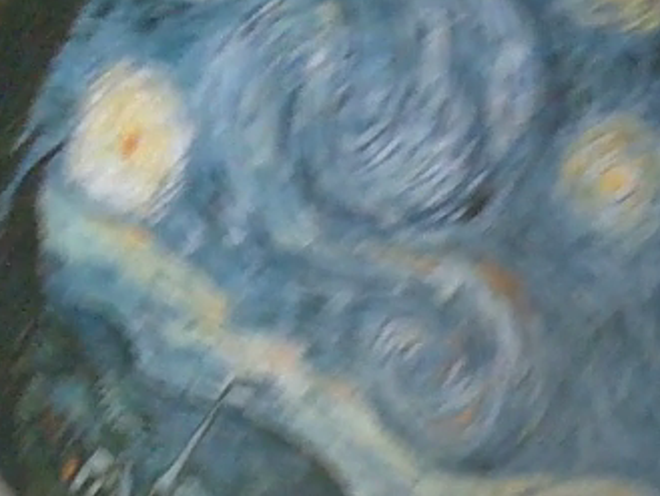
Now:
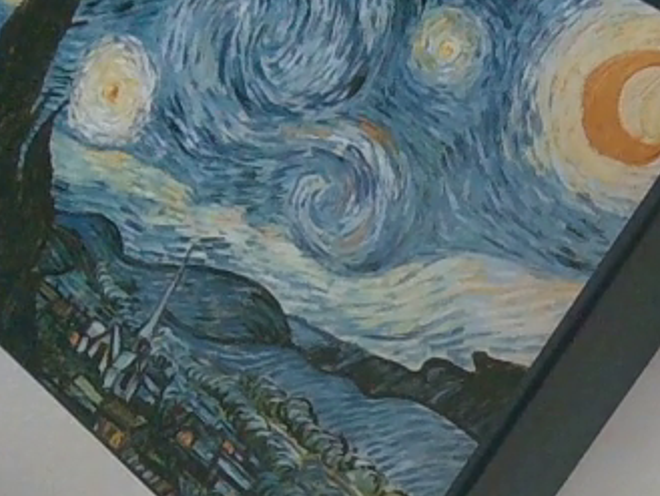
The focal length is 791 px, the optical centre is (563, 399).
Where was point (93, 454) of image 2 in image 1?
out of view
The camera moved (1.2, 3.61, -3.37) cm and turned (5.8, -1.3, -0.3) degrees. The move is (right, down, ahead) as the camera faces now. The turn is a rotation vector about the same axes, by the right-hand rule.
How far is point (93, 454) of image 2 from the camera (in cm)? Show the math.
In image 1: out of view, so can't triangulate
Estimated depth ≈ 25.2 cm
